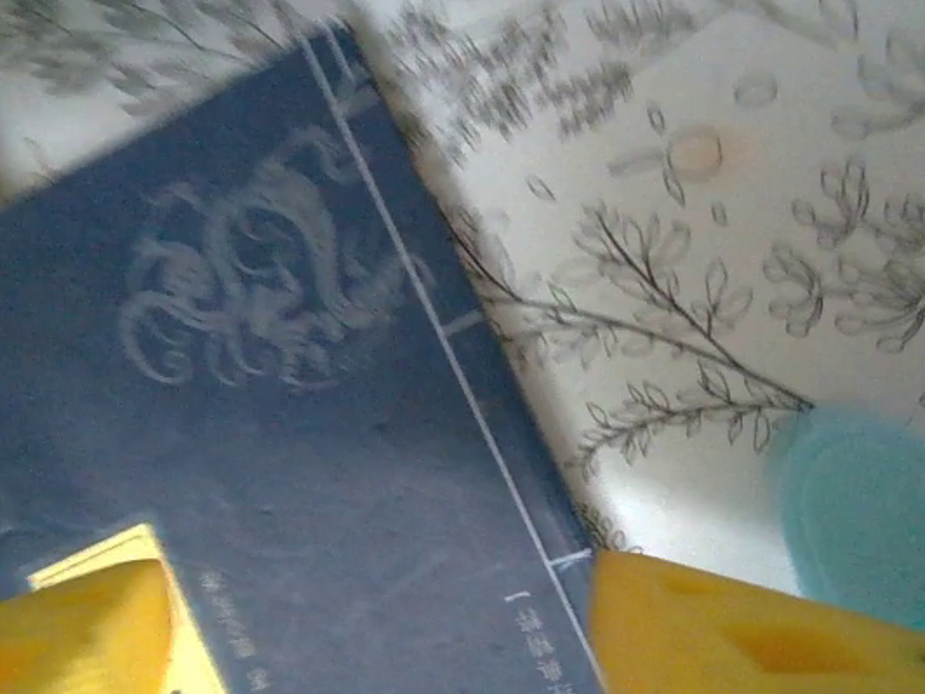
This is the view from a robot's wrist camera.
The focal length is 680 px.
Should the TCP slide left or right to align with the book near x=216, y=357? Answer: Left
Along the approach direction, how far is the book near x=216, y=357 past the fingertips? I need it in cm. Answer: About 6.0 centimeters
